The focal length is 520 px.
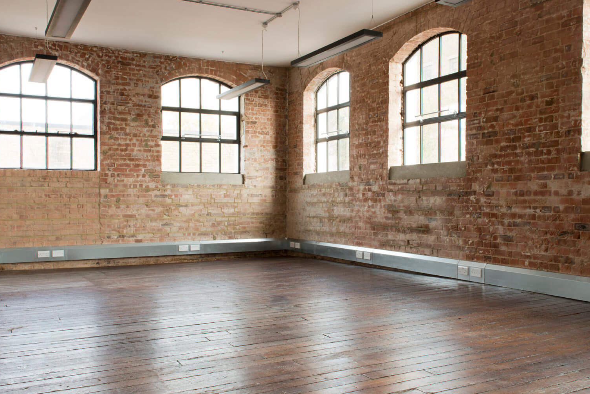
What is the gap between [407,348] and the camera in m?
3.93

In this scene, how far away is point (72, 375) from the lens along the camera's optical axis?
3453 millimetres

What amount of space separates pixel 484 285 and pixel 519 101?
2.35m

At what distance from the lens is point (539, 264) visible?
6057mm

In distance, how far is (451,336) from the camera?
13.9 ft

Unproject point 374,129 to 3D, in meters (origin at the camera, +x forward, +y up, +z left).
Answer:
(8.79, 1.14, -1.34)

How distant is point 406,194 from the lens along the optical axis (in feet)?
26.5

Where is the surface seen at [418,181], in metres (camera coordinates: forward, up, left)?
(7.83, 0.24, -1.86)

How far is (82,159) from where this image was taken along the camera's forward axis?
9644 mm

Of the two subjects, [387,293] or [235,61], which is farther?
[235,61]

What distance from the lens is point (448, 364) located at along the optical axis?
354 cm

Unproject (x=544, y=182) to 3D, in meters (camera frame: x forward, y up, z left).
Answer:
(6.00, 0.17, -2.90)

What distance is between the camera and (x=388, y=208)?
8448 mm

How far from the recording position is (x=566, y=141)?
579 cm

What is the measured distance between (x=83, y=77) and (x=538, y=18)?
7.69 meters

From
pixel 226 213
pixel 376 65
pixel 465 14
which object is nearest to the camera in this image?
pixel 465 14

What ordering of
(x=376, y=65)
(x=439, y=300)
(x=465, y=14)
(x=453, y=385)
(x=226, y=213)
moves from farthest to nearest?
1. (x=226, y=213)
2. (x=376, y=65)
3. (x=465, y=14)
4. (x=439, y=300)
5. (x=453, y=385)

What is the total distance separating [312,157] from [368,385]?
8.01 metres

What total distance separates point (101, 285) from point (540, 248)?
5.64 m

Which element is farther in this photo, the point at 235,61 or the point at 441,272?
the point at 235,61

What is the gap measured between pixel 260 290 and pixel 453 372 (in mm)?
3517

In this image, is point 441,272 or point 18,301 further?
point 441,272

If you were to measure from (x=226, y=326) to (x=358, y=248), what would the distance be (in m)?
4.70
